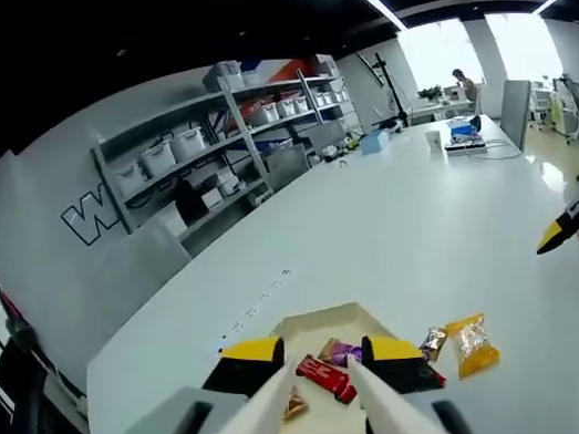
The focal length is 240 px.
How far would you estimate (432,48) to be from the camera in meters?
3.463

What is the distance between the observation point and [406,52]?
391.2 cm

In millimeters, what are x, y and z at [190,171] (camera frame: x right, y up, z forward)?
(-1162, 546, 2543)

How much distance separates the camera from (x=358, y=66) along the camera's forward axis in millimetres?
4491

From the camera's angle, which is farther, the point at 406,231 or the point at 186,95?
the point at 186,95

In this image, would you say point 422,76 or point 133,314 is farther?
point 422,76

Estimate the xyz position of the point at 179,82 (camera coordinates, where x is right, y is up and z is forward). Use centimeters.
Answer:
(-145.8, 173.2, 241.3)

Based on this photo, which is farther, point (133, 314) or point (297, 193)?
point (297, 193)

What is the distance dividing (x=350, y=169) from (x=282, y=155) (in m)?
1.413

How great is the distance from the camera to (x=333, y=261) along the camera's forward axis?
0.468 m

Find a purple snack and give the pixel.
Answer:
(344,353)

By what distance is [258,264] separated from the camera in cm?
61.3

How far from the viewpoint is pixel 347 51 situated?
4.444m

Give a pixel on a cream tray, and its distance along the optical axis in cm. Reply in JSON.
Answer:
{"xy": [293, 330], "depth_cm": 31.9}

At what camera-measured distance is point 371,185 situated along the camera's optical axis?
767 millimetres

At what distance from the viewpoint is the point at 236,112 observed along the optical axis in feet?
7.332

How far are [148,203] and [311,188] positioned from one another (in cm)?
194.6

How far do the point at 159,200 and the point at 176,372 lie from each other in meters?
2.283

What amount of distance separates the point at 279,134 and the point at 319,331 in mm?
3435

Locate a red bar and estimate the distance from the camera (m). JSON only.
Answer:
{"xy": [326, 376], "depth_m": 0.219}
